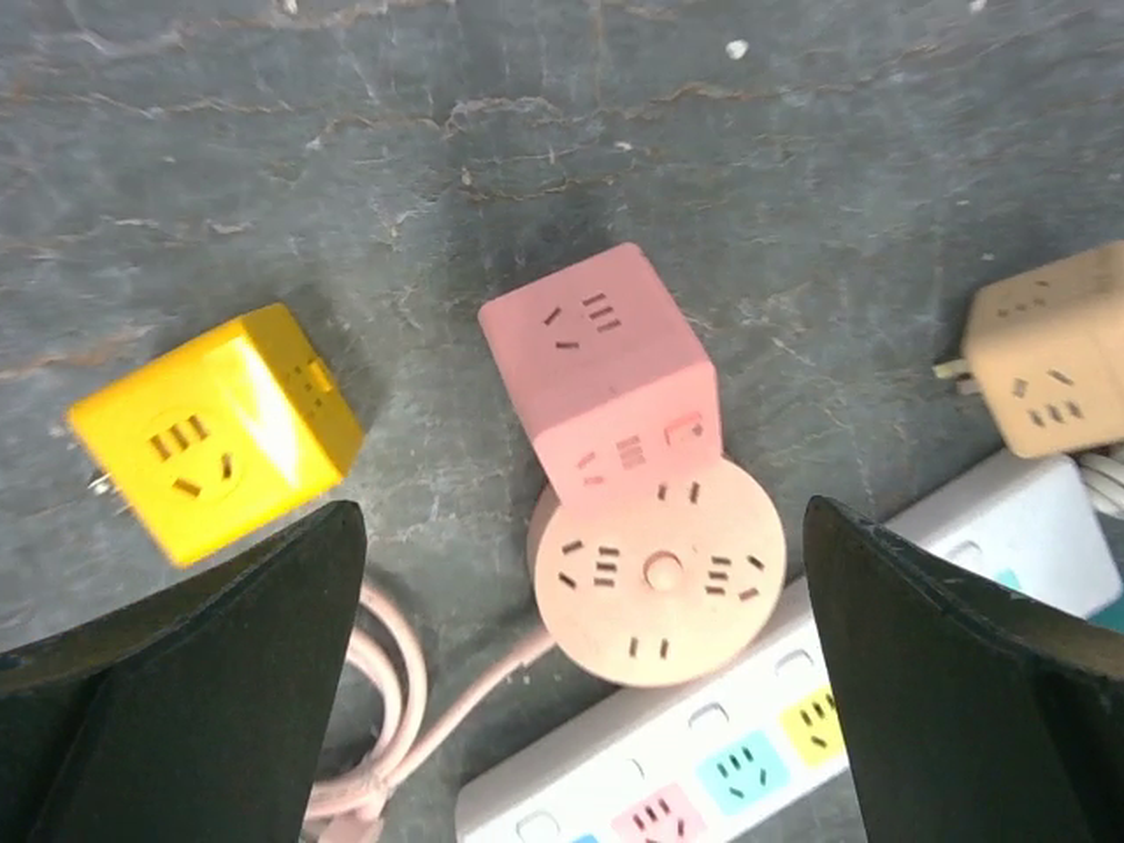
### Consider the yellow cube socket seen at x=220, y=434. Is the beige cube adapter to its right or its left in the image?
right

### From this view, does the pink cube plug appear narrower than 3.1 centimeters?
no

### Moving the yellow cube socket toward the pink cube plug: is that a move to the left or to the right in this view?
right

